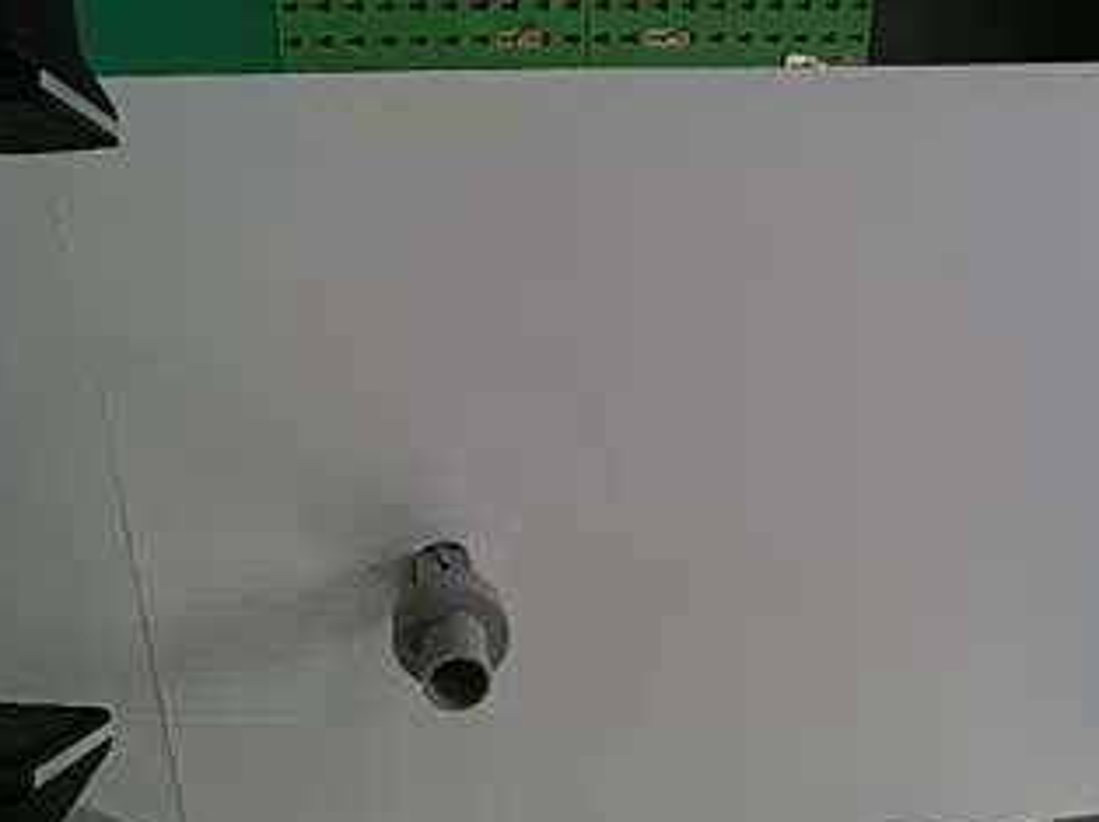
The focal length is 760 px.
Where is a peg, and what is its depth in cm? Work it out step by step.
Pixel: (449, 641)
Opposite edges: (393, 627), (509, 627)
Size in the image = 509 - 393 = 116 px
Physical size ≈ 6.5 cm
Distance from the camera = focal length * physical size / size in the image = 760 * 6.5 / 116 = 42.6 cm
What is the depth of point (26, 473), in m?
0.452
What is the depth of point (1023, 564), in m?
0.557
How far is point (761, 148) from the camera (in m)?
0.444
